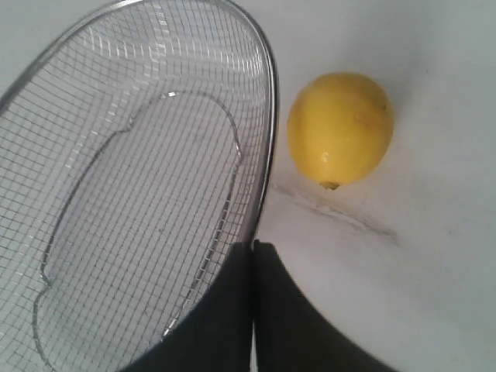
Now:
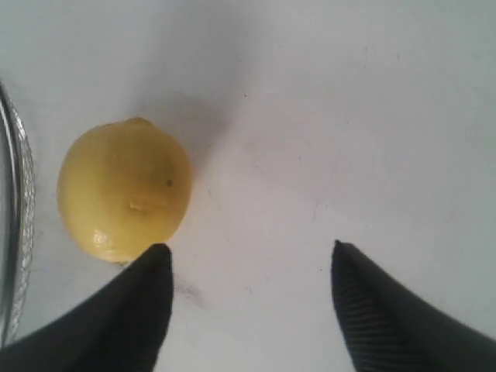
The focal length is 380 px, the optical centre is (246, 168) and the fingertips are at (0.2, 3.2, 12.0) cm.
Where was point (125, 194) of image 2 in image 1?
[353, 110]
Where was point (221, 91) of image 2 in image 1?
[405, 67]
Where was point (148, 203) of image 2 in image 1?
[369, 118]
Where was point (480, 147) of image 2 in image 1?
out of view
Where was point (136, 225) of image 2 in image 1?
[359, 134]
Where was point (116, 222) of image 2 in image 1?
[344, 133]
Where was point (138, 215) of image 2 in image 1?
[361, 125]
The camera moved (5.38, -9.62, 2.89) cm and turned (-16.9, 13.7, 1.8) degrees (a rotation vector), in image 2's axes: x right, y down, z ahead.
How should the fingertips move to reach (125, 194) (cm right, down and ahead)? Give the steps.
Same point in image 1: (353, 110)
Lens distortion: small
Corrected for the turn = (353, 110) rotated by (16.9, -13.7, -1.8) degrees = (260, -12)
Disparity in y = -12 − 194 = -206 px
Pixels from centre = -12 − 168 = -180 px
Depth = (focal length × move down − pixels from centre × move ahead) ÷ disparity = (380 × (-9.62) − (-180) × 2.89) ÷ (-206) = (-3655.6 − (-520.2)) ÷ (-206) = -3135.4 ÷ (-206) = 15.2 cm
Right of the camera = (x − centre x) × depth ÷ focal length = (125 − 246) × 15.2 ÷ 380 = -4.8 cm
Down from the camera = (y − centre y) × depth ÷ focal length = (194 − 168) × 15.2 ÷ 380 = 1.0 cm
From the fingertips = (right, down, depth) − fingertips = (-4.8, 1.0, 15.2) − (0.2, 3.2, 12.0) = (-5.0, -2.2, 3.2) cm
Between the fingers? no
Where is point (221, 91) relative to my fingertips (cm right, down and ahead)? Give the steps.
Same point in image 1: (405, 67)
Lens distortion: small
Corrected for the turn = (405, 67) rotated by (16.9, -13.7, -1.8) degrees = (314, -59)
Disparity in y = -59 − 91 = -150 px
Pixels from centre = -59 − 168 = -227 px
Depth = (focal length × move down − pixels from centre × move ahead) ÷ disparity = (380 × (-9.62) − (-227) × 2.89) ÷ (-150) = (-3655.6 − (-656.03)) ÷ (-150) = -2999.57 ÷ (-150) = 20.0 cm
Right of the camera = (x − centre x) × depth ÷ focal length = (221 − 246) × 20.0 ÷ 380 = -1.3 cm
Down from the camera = (y − centre y) × depth ÷ focal length = (91 − 168) × 20.0 ÷ 380 = -4.1 cm
From the fingertips = (right, down, depth) − fingertips = (-1.3, -4.1, 20.0) − (0.2, 3.2, 12.0) = (-1.5, -7.3, 8.0) cm
Between the fingers? no
